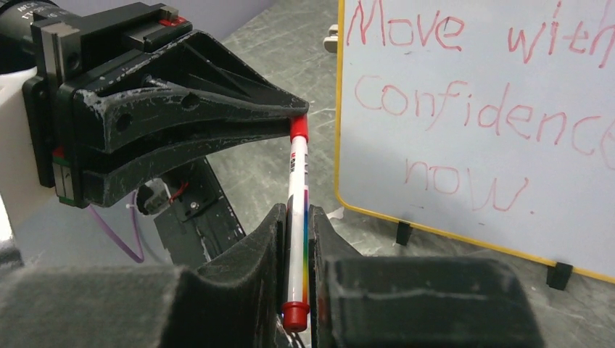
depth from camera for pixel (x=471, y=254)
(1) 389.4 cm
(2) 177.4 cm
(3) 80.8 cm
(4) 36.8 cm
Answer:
4
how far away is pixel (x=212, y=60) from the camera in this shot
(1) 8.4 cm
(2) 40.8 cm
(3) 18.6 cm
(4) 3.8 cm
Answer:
3
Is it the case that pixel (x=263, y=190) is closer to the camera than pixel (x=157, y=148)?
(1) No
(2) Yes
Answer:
1
